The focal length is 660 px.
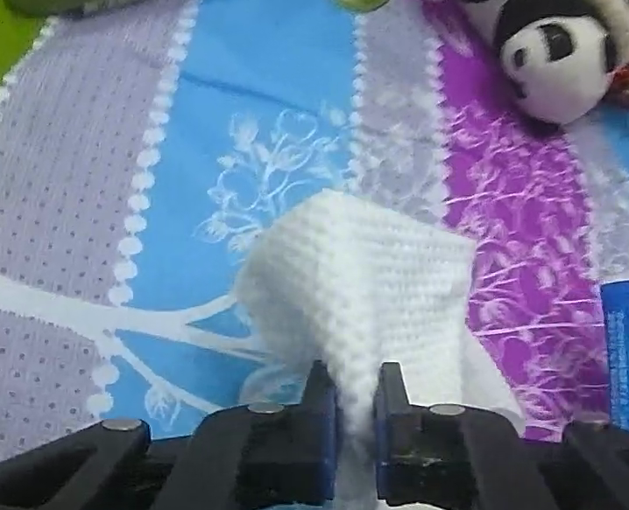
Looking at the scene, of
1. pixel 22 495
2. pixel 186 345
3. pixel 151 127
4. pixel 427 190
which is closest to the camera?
pixel 22 495

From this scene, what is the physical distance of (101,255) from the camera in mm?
207

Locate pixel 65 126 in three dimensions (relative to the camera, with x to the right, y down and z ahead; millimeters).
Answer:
(-90, -46, 222)

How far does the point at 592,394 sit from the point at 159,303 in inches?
6.69

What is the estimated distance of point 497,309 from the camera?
0.824 ft

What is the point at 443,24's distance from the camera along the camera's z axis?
1.057ft

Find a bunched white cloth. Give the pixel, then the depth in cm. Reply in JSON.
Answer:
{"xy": [367, 263], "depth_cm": 14.7}

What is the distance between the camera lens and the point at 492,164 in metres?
0.287

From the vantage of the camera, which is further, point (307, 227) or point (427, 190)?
point (427, 190)

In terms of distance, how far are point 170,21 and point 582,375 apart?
227mm

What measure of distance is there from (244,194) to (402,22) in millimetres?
138

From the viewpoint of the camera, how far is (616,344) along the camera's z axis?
0.719 ft

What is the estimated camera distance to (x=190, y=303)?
0.212 meters

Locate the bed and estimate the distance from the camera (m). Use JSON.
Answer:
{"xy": [95, 132], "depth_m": 0.227}

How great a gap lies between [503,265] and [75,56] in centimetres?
19.2

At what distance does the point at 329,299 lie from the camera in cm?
13.9

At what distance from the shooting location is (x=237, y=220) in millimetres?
233

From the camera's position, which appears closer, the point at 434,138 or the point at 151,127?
the point at 151,127

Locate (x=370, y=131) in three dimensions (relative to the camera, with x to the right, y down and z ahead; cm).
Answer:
(2.3, -5.2, 27.3)
